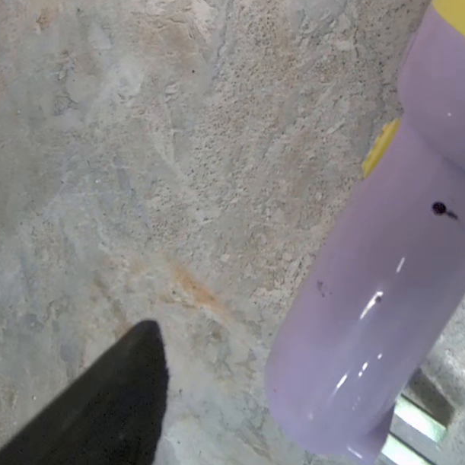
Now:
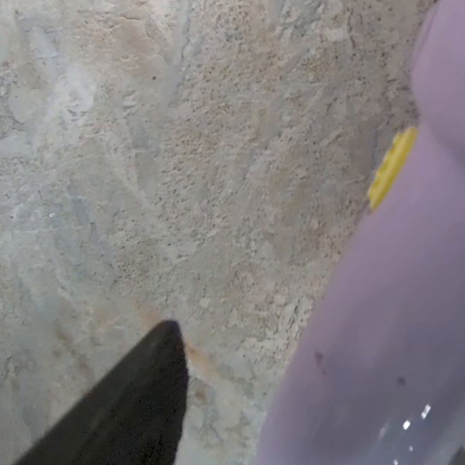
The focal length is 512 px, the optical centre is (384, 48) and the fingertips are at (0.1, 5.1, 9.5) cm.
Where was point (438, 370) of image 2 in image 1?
[405, 294]
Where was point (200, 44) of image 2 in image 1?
[233, 46]
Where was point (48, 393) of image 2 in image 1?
[84, 333]
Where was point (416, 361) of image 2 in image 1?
[390, 286]
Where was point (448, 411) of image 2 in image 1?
[411, 331]
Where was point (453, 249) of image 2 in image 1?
[419, 205]
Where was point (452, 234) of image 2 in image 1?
[419, 196]
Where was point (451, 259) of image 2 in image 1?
[417, 211]
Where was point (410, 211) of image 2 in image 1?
[391, 178]
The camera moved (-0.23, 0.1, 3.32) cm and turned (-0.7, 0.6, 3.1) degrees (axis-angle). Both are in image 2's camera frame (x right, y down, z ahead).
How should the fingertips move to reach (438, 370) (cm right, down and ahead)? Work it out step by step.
In image 1: (405, 294)
Lens distortion: small
With the camera's turn undone = (405, 294) rotated by (0.7, -0.6, -3.1) degrees = (413, 285)
Disparity in y = 285 − 370 = -85 px
Pixels from centre = 285 − 48 = 237 px
Depth = (focal length × move down − pixels from centre × move ahead) ÷ disparity = (512 × 0.1 − 237 × 3.32) ÷ (-85) = (51.2 − 786.84) ÷ (-85) = -735.64 ÷ (-85) = 8.7 cm
Right of the camera ≈ 0.9 cm
Down from the camera ≈ 5.1 cm
From the fingertips = (right, down, depth) − fingertips = (0.9, 5.1, 8.7) − (0.1, 5.1, 9.5) = (0.8, 0.0, -0.8) cm
Between the fingers? yes
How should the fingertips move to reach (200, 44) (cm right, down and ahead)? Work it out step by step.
In image 1: (233, 46)
Lens distortion: small
With the camera's turn undone = (233, 46) rotated by (0.7, -0.6, -3.1) degrees = (227, 48)
Disparity in x = 227 − 200 = 27 px
Pixels from centre = 227 − 384 = -157 px
Depth = (focal length × move right − pixels from centre × move ahead) ÷ disparity = (512 × (-0.23) − (-157) × 3.32) ÷ 27 = (-117.76 − (-521.24)) ÷ 27 = 403.48 ÷ 27 = 14.9 cm
Right of the camera = (x − centre x) × depth ÷ focal length = (200 − 384) × 14.9 ÷ 512 = -5.4 cm
Down from the camera = (y − centre y) × depth ÷ focal length = (44 − 48) × 14.9 ÷ 512 = -0.1 cm
From the fingertips = (right, down, depth) − fingertips = (-5.4, -0.1, 14.9) − (0.1, 5.1, 9.5) = (-5.5, -5.2, 5.4) cm
Between the fingers? no
